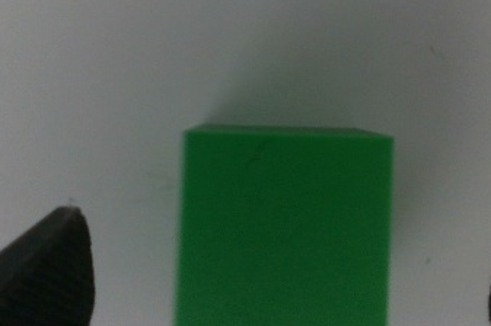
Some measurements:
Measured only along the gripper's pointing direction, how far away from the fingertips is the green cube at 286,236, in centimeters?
approx. 3.2 cm

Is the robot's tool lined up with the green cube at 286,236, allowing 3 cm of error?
yes

